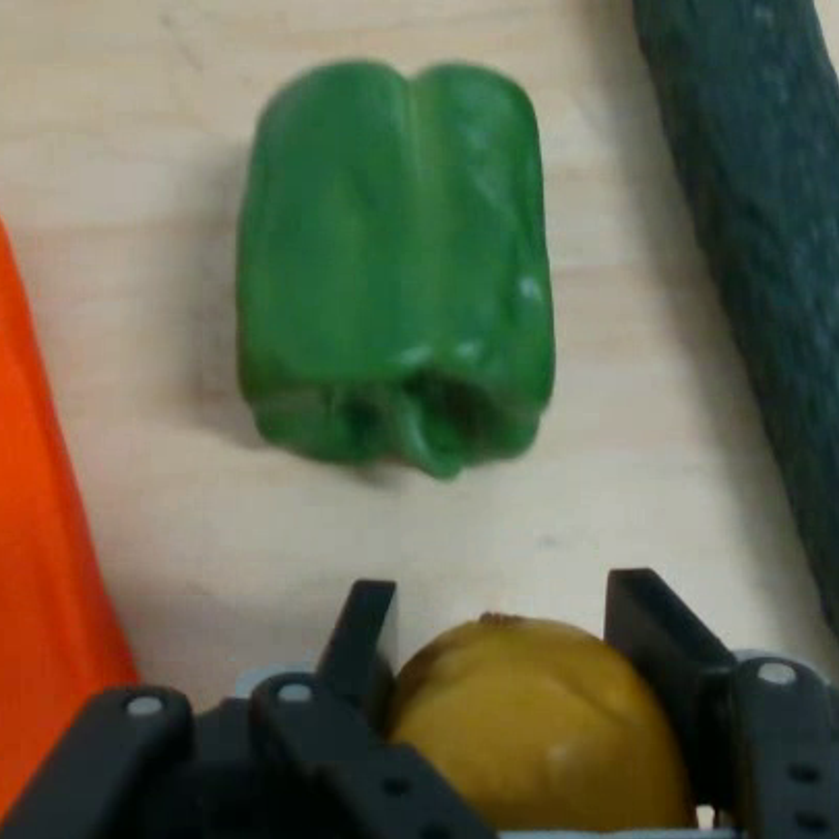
Q: How wide is the green bell pepper, so I know how far to open the claw in inches?
A: 2.5
Q: Estimate, in the real 3D scene, the distance from the red-orange carrot at [11, 561] to the long dark cucumber at [817, 352]. Answer in inches.
A: 7.0
Q: Is the round yellow-brown fruit nearer the camera than the red-orange carrot, or is it the reverse?
A: round yellow-brown fruit
